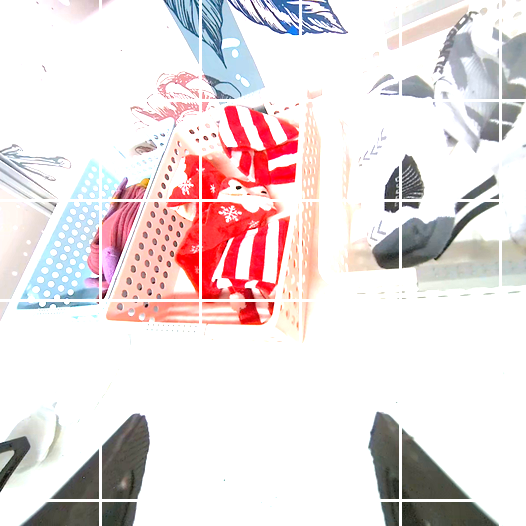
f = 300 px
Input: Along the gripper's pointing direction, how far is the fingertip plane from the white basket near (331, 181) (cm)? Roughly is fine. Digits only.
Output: 21
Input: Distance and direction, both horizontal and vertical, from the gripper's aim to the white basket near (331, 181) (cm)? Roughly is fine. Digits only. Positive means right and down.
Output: 7, -3
